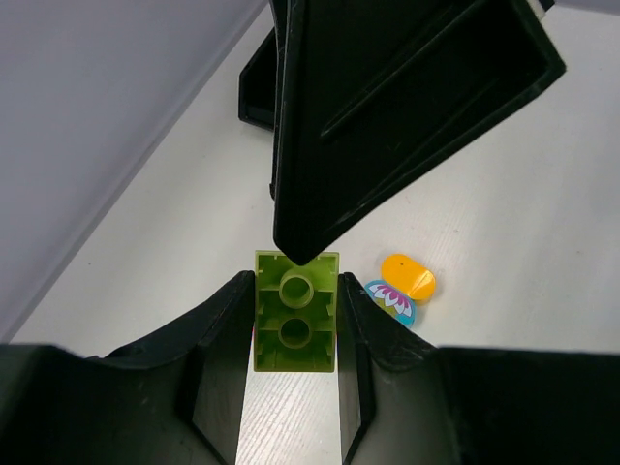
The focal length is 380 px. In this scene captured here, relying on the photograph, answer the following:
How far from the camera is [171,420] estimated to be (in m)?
0.062

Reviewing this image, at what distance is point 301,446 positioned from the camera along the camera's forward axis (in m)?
0.401

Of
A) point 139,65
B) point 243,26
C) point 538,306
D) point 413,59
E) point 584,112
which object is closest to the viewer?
point 413,59

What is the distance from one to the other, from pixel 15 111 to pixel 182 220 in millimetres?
237

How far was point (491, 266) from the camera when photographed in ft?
1.416

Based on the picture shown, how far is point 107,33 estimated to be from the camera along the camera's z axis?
0.516 metres

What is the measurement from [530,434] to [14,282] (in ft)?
2.217

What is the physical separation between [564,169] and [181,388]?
529 mm

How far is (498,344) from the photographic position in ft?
1.310

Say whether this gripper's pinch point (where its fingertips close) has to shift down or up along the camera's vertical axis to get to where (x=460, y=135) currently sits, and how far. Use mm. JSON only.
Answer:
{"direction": "up", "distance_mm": 42}

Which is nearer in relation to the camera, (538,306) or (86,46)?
(538,306)

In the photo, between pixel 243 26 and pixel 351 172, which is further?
pixel 243 26

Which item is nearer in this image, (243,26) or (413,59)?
(413,59)

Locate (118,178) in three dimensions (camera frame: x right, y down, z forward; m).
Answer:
(-0.305, -0.097, 0.612)

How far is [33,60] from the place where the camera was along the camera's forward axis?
0.454m

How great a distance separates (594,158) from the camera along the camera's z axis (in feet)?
1.493

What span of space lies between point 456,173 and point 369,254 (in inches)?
6.12

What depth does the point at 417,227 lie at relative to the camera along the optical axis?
1.540 ft

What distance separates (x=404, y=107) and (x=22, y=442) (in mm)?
91

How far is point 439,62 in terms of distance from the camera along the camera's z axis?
0.088 meters

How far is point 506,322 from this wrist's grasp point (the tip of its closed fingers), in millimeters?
347

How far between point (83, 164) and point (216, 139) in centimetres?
20.1

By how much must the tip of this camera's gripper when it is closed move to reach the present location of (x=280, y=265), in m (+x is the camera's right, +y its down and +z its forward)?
(-0.004, -0.006, -0.004)

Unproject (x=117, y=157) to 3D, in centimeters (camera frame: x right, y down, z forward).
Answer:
(-30.4, -13.0, 60.7)

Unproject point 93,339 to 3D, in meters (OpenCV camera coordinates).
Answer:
(-0.285, 0.136, 0.503)

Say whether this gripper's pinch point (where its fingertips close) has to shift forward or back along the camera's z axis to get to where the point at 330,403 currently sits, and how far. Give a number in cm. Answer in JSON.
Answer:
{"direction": "forward", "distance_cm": 26.2}

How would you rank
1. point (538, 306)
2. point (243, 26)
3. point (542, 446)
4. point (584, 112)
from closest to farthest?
point (542, 446) < point (538, 306) < point (584, 112) < point (243, 26)
